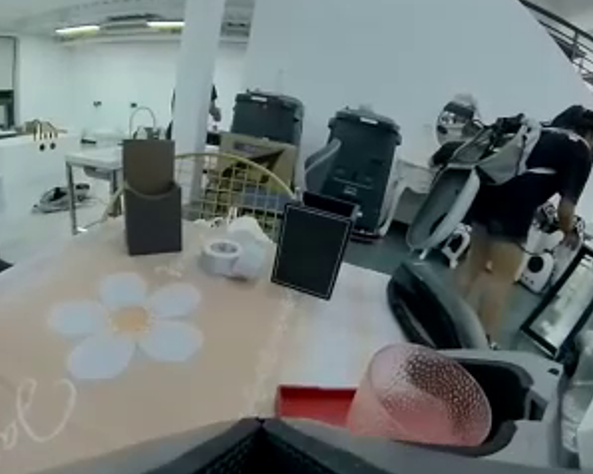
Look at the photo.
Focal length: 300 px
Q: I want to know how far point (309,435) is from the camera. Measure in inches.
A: Estimated at 3.4 in.
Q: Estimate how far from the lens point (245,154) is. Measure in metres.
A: Point (245,154) sits about 2.303 m away.
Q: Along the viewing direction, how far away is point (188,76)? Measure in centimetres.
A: Maybe 220.9 cm.
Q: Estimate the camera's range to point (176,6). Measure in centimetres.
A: 348.1 cm or so.
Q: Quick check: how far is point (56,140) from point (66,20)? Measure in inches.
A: ~82.9 in
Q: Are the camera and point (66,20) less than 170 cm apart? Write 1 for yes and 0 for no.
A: 0
